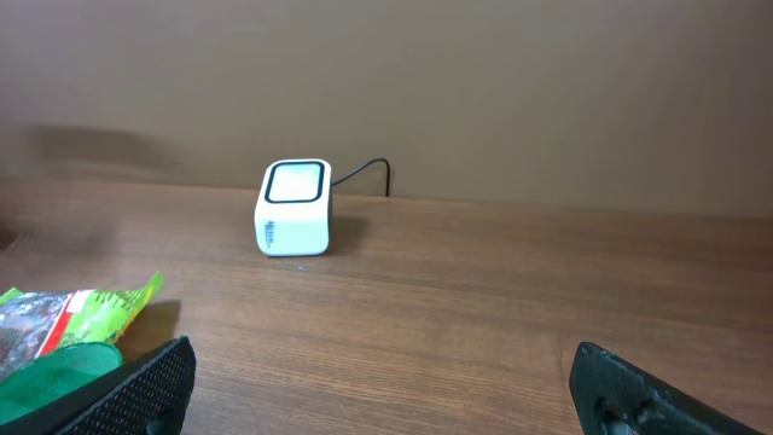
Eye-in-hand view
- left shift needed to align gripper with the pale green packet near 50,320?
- yes
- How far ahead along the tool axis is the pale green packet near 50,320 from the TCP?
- ~197mm
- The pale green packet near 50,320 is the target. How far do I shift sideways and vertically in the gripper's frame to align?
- 292mm left; 153mm down
